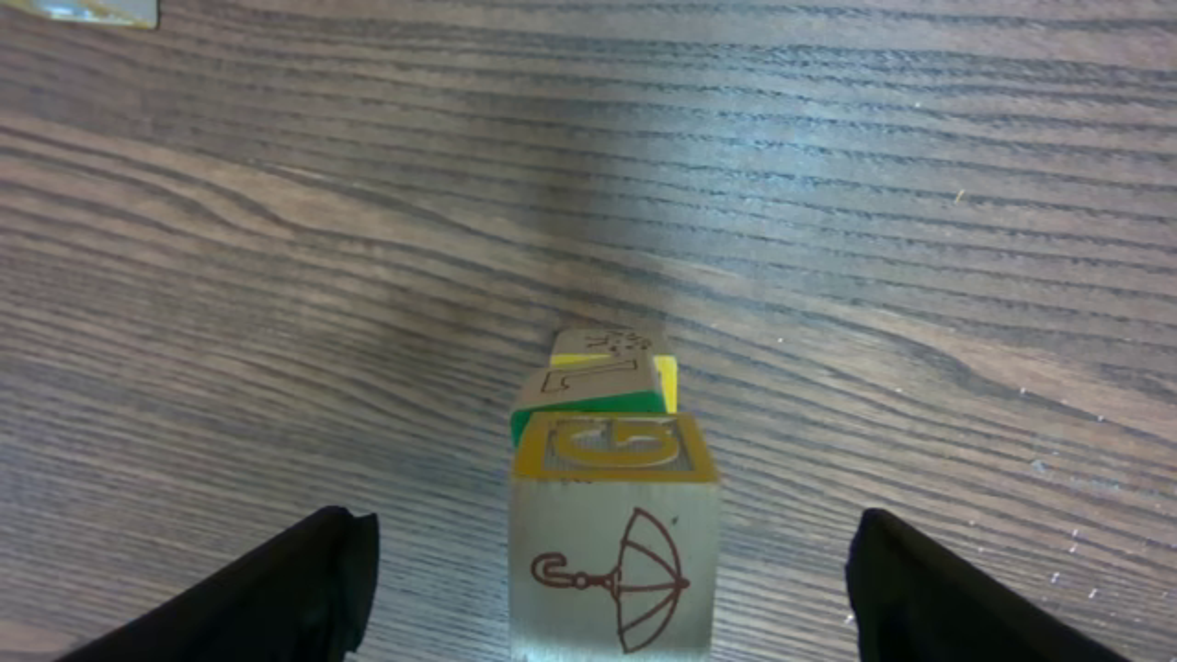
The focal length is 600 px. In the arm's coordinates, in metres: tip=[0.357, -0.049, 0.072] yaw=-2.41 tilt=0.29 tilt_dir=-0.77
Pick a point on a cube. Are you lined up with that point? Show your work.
Cube: at (615, 477)
Where the gripper would land: (585, 543)
Offset right in the picture ≈ 0.006 m
Offset up in the picture ≈ 0.015 m
Picture right, in the arm's axes = (cos(yaw), sin(yaw)) = (cos(-2.41), sin(-2.41)) = (-0.744, -0.668)
Picture up, in the arm's axes = (-sin(yaw), cos(yaw)) = (0.668, -0.744)
Move = offset right · picture right + offset up · picture up = 0.006 · (-0.744, -0.668) + 0.015 · (0.668, -0.744) = (0.006, -0.015) m
Goal = tip + move = (0.357, -0.049) + (0.006, -0.015) = (0.363, -0.064) m
Distance to move = √(0.006² + (-0.015)²) = 0.016 m
Lined up (within 0.02 m)? 0.016 < 0.02, so yes
